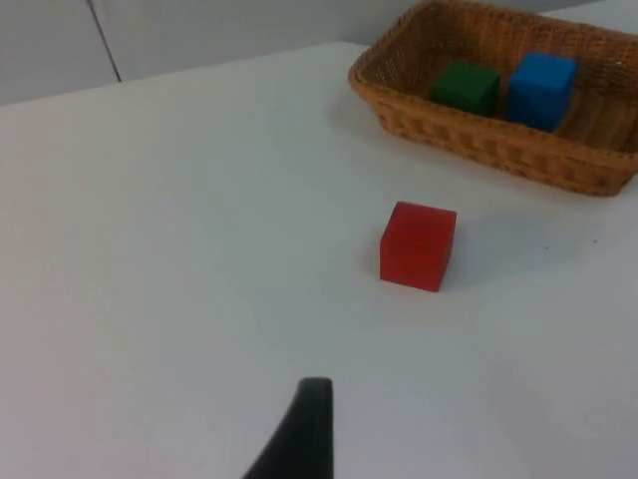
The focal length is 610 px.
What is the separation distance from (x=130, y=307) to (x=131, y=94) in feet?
1.049

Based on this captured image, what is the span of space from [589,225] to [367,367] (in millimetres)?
239

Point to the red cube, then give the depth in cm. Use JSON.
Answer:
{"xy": [418, 244], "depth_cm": 46.7}

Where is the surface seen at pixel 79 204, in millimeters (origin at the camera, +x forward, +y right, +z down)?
(601, -238, -46)

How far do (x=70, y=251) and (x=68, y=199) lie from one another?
0.244ft

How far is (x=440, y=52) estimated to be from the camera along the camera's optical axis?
69.8 centimetres

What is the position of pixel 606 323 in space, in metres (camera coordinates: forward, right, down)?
(0.467, 0.214, 0.055)

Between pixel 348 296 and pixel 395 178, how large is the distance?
15.0 cm

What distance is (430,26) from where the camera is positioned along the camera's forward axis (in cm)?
68.5

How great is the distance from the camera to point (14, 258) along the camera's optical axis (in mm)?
558

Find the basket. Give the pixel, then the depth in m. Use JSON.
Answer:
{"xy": [478, 139], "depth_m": 0.562}

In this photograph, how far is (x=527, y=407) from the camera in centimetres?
42.7

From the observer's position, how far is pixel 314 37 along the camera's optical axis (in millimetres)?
754

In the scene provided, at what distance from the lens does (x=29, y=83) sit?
2.332ft

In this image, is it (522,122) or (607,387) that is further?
(522,122)

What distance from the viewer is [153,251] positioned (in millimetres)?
552

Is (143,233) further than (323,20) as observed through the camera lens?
No

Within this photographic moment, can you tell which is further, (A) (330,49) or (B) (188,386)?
(A) (330,49)

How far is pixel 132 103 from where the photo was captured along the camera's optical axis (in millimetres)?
709
